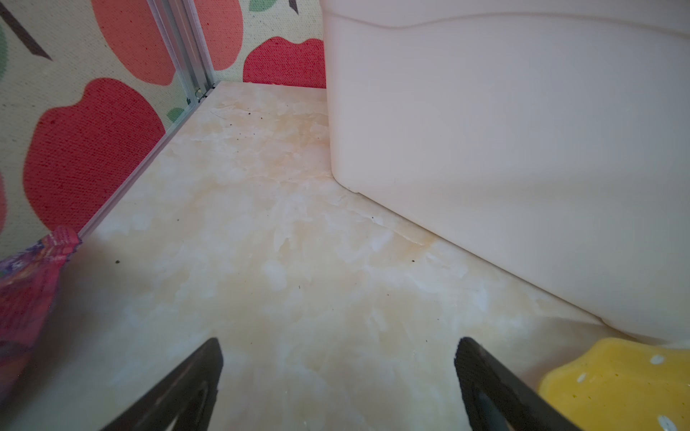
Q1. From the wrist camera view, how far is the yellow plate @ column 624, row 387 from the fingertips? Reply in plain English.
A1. Approximately 169 millimeters.

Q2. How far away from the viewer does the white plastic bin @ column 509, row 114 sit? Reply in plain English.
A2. It's roughly 122 millimeters from the lens.

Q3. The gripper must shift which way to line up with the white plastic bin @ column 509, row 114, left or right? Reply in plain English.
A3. Should be right.

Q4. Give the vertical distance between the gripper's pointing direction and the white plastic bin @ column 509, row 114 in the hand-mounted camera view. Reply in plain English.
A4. Around 74 millimeters up, I think.

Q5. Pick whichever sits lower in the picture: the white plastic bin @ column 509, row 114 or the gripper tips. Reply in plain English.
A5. In the picture, the gripper tips appear lower than the white plastic bin @ column 509, row 114.

